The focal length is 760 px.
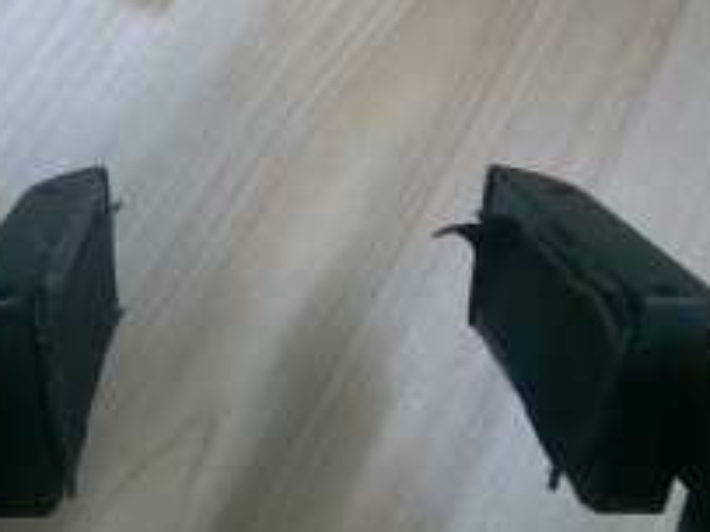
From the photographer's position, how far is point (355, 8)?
15.1cm

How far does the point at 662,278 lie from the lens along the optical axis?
79 mm

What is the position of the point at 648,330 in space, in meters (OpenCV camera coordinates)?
(0.027, 0.006, 0.076)

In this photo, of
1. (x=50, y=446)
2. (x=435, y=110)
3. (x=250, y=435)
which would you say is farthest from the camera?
(x=435, y=110)

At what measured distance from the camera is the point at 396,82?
0.149 m

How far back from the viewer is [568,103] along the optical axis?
15.4 centimetres

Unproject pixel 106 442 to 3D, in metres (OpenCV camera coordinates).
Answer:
(-0.040, 0.029, 0.120)

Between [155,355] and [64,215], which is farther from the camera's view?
[155,355]

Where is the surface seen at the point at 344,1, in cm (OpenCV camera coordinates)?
(-0.2, -5.3, 15.2)

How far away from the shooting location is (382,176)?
0.142 metres

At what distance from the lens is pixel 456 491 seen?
0.129 meters

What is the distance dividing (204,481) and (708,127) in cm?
11.7

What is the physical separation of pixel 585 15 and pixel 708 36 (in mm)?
25

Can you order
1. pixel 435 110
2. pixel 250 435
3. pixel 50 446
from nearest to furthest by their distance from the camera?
pixel 50 446 < pixel 250 435 < pixel 435 110

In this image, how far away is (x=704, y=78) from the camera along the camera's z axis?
0.528 feet

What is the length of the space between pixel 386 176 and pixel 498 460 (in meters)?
0.053

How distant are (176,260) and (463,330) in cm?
5.2

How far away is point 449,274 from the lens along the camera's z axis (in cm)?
13.9

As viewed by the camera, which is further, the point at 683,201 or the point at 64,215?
the point at 683,201

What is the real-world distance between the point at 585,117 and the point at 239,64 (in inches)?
2.67

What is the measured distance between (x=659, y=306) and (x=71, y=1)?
0.119 meters

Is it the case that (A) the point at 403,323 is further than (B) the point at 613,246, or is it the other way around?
(A) the point at 403,323

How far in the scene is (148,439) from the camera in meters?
0.122
